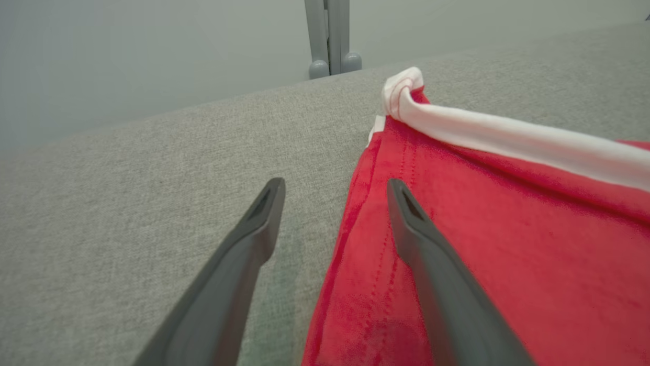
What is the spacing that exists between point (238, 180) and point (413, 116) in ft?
0.31

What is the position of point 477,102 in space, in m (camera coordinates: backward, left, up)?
(-0.167, -0.103, 0.054)

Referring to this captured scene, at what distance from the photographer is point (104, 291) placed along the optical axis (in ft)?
0.35

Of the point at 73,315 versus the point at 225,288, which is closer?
the point at 225,288

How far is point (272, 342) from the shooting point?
9.1 cm

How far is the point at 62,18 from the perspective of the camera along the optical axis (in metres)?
0.31

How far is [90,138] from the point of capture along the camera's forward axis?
182 millimetres

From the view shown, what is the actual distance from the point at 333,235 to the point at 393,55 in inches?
19.75

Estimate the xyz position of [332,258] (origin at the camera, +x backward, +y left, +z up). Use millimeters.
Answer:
(-106, -3, -31)

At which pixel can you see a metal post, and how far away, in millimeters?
[335,34], 450 millimeters

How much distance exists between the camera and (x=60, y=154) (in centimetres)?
17.1

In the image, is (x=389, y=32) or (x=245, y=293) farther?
(x=389, y=32)

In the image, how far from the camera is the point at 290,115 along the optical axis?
0.17 metres

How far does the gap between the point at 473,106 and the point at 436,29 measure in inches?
16.57

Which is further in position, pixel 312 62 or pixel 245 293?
pixel 312 62

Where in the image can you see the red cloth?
(491,244)

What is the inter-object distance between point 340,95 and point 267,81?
1.100 feet

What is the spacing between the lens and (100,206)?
0.443ft

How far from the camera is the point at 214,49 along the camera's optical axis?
1.328 ft
